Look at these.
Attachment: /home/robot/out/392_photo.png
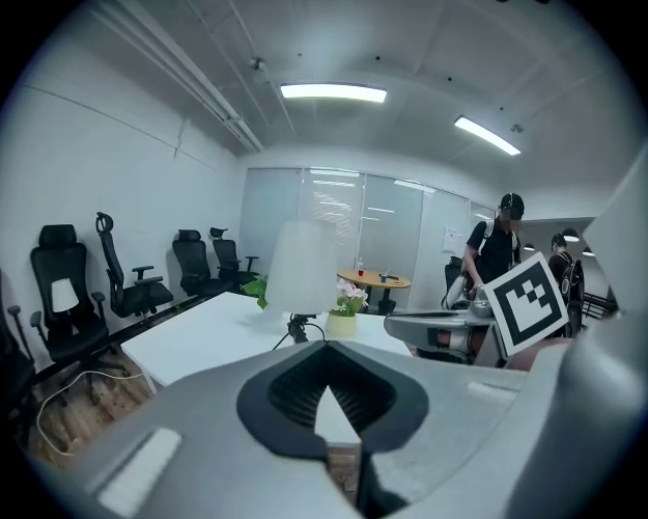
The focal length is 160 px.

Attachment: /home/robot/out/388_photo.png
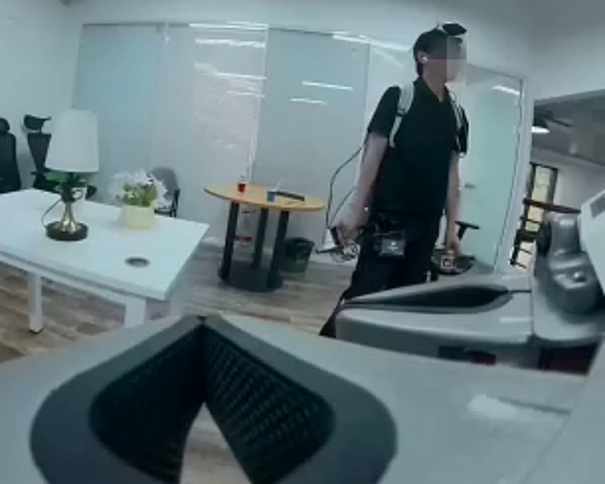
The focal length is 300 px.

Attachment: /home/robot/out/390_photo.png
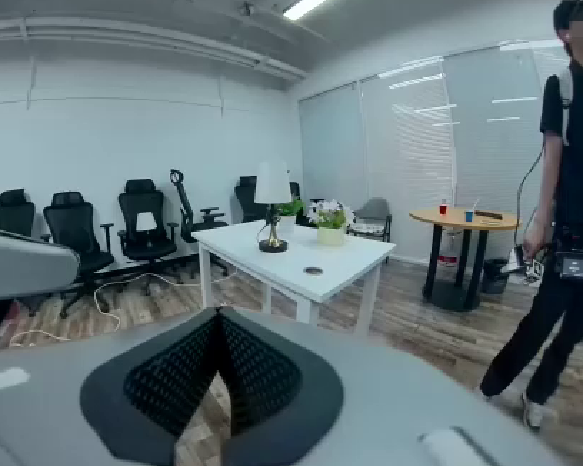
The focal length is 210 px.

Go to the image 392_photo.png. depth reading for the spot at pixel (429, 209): 2.4 m
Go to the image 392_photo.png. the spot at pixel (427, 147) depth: 2.2 m
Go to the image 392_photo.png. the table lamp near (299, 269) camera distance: 0.3 m
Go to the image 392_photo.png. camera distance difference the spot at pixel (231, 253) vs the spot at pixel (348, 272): 0.4 m
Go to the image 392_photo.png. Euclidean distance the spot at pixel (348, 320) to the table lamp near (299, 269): 0.4 m
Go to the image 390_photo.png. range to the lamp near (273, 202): 0.8 m
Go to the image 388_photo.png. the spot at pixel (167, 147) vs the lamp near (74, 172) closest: the lamp near (74, 172)
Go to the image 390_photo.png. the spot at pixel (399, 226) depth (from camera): 2.8 m
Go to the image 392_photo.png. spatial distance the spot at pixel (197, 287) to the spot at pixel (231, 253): 1.0 m
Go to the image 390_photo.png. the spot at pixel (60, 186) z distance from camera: 1.3 m
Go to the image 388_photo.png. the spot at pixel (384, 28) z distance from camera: 2.6 m
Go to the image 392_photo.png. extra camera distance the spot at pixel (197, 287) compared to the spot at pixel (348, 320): 1.0 m
